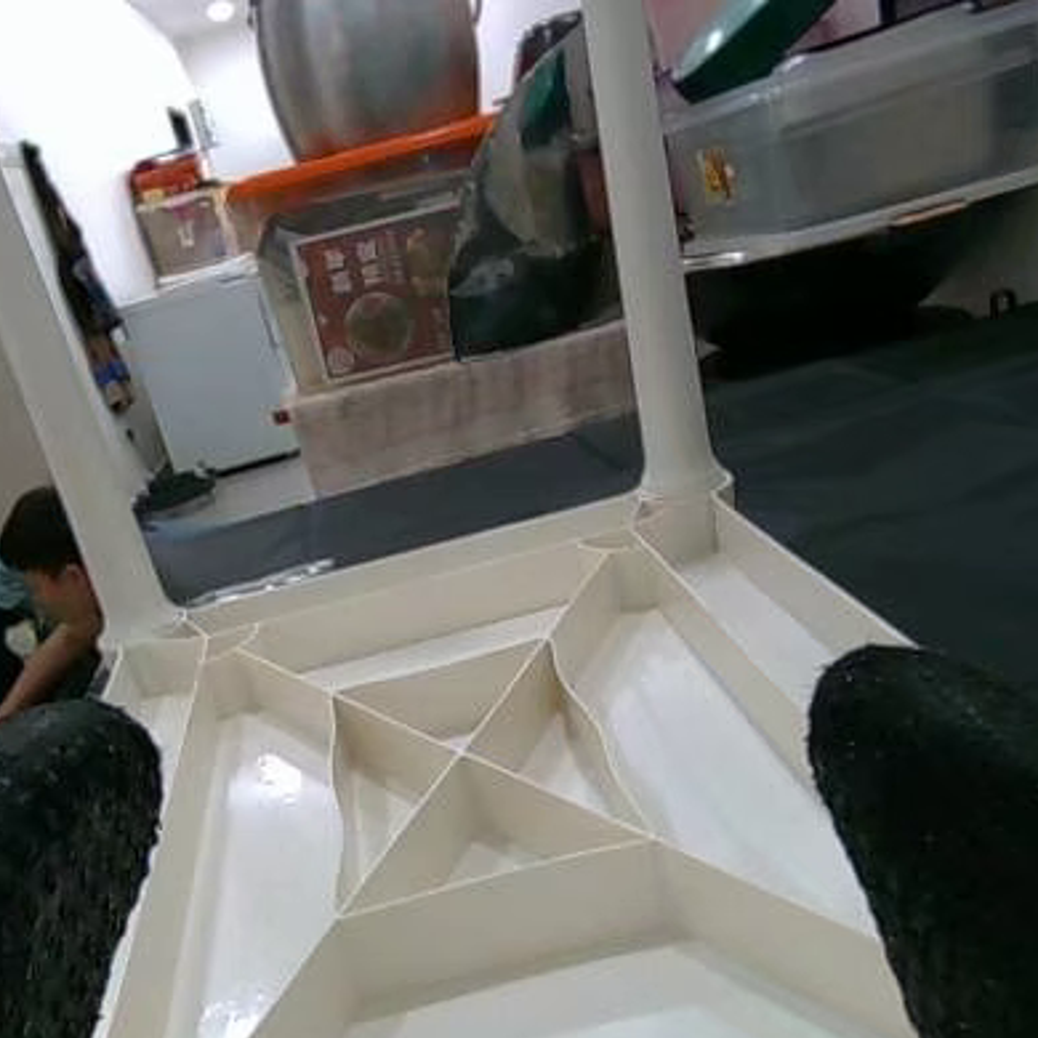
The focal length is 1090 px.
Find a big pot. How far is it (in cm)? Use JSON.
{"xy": [363, 73], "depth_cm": 128.0}
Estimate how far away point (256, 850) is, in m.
0.431
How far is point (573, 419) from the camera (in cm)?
134.9
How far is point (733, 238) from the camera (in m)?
1.047
